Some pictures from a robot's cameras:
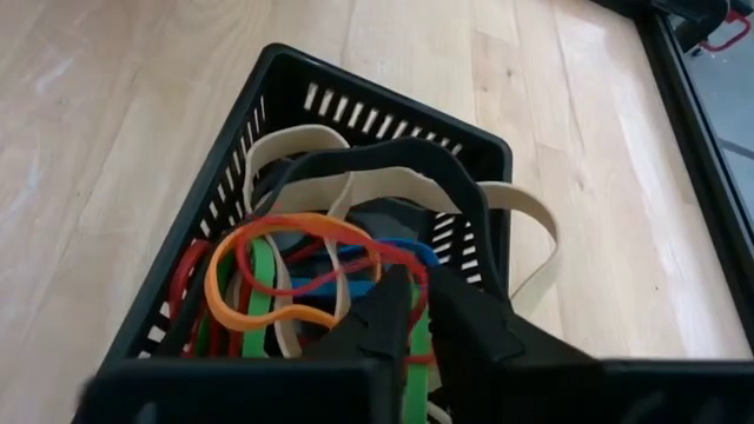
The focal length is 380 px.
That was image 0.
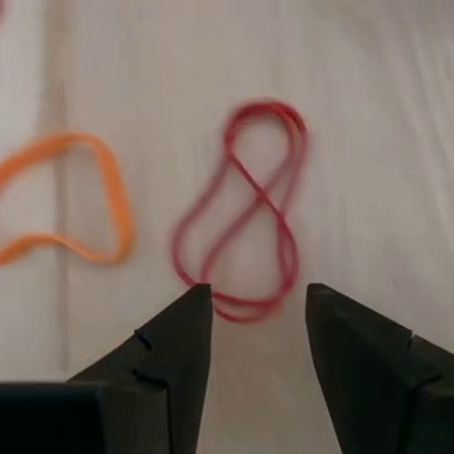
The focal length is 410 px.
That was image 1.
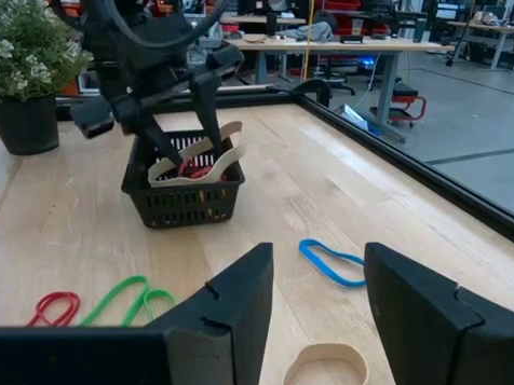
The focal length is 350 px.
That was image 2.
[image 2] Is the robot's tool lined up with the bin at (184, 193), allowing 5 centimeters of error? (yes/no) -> No
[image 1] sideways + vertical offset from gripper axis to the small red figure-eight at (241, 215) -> 0.3 centimeters left, 1.3 centimeters up
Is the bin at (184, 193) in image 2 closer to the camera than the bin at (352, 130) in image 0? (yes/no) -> No
